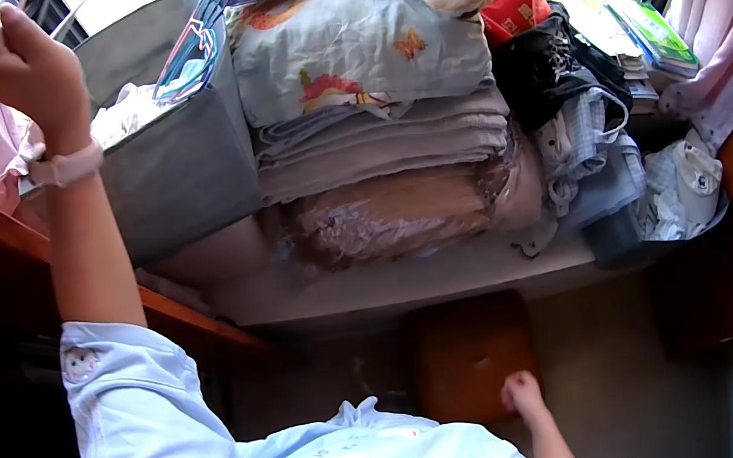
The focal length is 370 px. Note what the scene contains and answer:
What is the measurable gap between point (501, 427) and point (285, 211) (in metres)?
0.875

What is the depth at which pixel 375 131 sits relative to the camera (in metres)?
0.675

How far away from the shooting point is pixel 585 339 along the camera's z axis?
1.296 meters

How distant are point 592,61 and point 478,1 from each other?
0.490 metres

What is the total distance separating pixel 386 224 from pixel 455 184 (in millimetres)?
161

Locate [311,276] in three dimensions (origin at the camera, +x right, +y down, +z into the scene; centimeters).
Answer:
(-12.3, 10.6, 81.6)

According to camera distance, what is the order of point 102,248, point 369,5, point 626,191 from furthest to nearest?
point 626,191, point 369,5, point 102,248

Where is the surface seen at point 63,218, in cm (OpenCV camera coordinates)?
(-22.2, -1.1, 20.4)

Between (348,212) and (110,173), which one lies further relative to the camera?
(348,212)

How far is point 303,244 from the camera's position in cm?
74.9

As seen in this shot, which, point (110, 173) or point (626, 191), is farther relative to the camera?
point (626, 191)

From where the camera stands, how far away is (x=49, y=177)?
0.178 metres

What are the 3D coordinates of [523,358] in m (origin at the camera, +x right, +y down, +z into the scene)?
(0.498, 0.393, 1.023)

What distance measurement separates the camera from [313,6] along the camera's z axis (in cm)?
51.1

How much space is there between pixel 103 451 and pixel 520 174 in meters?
0.802

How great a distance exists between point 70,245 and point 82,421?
0.136 meters

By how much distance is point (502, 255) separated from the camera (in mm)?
896

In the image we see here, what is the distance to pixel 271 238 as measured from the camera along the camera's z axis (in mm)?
748

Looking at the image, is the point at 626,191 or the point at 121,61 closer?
the point at 121,61

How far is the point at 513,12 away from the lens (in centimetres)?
67.9

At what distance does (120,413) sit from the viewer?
0.626ft

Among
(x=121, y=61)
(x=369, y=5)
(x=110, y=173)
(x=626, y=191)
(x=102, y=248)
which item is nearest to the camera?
(x=102, y=248)

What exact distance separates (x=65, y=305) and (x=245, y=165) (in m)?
0.317
